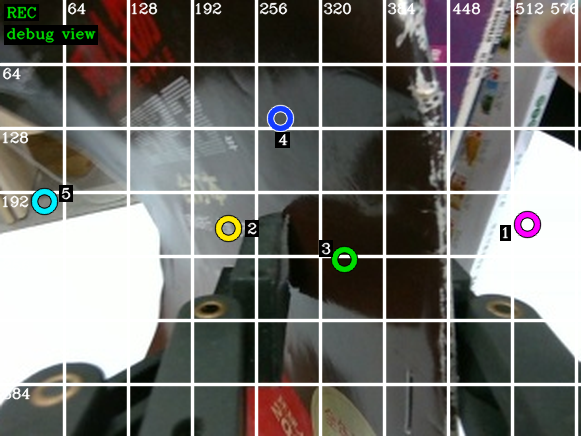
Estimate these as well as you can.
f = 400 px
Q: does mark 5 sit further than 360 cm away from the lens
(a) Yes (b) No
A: (b)
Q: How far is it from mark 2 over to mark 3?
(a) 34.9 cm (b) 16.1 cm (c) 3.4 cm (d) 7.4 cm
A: (d)
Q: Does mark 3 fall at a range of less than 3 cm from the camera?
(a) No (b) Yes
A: (a)
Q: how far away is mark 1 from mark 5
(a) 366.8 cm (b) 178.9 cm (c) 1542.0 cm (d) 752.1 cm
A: (b)
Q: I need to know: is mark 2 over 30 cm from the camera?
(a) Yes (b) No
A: (b)
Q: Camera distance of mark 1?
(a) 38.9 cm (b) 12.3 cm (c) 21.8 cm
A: (a)
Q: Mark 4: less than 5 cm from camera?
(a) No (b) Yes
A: (a)
